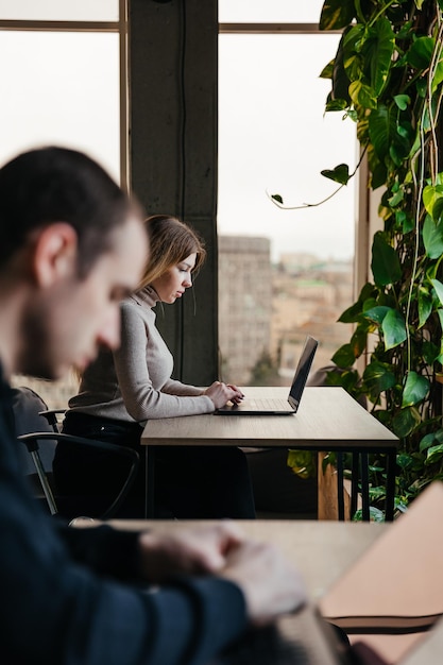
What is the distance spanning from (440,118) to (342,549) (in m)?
2.92

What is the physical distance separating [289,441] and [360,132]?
6.09 feet

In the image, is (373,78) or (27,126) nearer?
(373,78)

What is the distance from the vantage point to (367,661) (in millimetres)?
1171

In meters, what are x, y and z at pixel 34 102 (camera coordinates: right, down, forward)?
(-1.01, -1.25, 4.63)

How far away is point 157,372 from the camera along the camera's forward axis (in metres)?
2.99

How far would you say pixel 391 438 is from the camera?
2430mm

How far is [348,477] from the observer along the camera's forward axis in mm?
3756

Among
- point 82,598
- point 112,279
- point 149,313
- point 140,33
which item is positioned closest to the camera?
point 82,598

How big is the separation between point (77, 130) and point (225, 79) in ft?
2.81

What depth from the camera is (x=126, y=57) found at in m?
4.39

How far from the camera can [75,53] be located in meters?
4.61

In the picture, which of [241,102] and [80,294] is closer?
[80,294]

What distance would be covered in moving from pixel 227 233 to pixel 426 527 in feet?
12.4

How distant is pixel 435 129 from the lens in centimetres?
357

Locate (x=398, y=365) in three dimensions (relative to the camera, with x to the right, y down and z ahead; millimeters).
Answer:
(778, 147, 3750)

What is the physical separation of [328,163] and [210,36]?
98 centimetres

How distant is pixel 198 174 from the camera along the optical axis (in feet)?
13.9

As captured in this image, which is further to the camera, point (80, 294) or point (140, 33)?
point (140, 33)

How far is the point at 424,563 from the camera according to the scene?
1041 millimetres

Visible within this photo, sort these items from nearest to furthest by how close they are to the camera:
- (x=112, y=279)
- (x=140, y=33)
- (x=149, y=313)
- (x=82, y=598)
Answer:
1. (x=82, y=598)
2. (x=112, y=279)
3. (x=149, y=313)
4. (x=140, y=33)

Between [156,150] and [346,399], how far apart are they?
1.73 m

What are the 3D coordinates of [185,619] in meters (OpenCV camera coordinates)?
(-0.03, 0.27, 0.81)
